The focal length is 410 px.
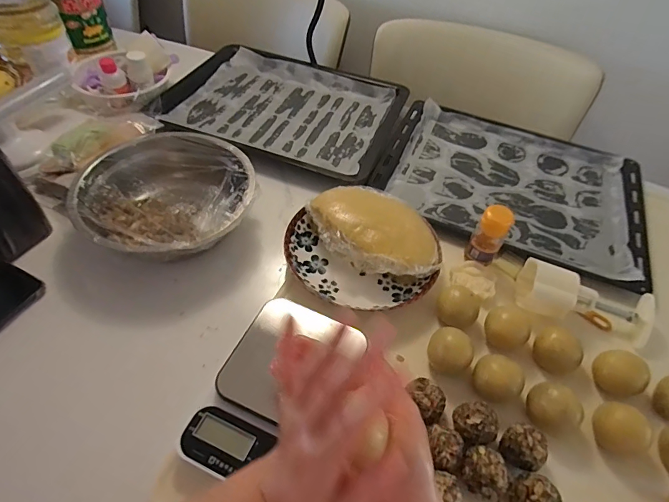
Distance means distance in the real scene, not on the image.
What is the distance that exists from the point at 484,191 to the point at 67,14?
0.699 metres

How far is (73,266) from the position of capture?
1.553 feet

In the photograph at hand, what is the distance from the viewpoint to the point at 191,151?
539 mm

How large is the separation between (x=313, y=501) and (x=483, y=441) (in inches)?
7.49

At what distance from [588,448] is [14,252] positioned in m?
0.653

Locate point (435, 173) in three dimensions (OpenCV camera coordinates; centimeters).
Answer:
(15.9, -12.3, 64.9)

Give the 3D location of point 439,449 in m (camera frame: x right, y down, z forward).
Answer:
(0.091, 0.173, 0.360)

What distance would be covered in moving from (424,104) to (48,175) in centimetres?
59.0

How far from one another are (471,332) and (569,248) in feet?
0.705

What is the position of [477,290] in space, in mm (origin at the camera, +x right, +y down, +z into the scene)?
(173, 47, 498)

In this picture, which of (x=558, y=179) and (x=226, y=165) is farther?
(x=558, y=179)

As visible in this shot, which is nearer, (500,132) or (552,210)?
(552,210)

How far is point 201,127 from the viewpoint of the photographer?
66.7cm

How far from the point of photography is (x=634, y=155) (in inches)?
53.31

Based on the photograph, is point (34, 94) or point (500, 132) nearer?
point (34, 94)

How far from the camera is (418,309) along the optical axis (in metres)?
0.466

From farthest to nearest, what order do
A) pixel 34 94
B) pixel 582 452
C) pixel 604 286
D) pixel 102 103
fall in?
pixel 102 103
pixel 34 94
pixel 604 286
pixel 582 452

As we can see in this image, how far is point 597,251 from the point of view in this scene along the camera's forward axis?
0.564 metres

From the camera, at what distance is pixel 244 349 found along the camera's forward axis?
1.317ft

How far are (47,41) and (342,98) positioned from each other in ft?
1.542

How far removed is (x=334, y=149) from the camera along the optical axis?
667mm

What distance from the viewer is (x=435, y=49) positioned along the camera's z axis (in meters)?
0.825

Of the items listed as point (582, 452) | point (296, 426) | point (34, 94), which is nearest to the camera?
point (296, 426)
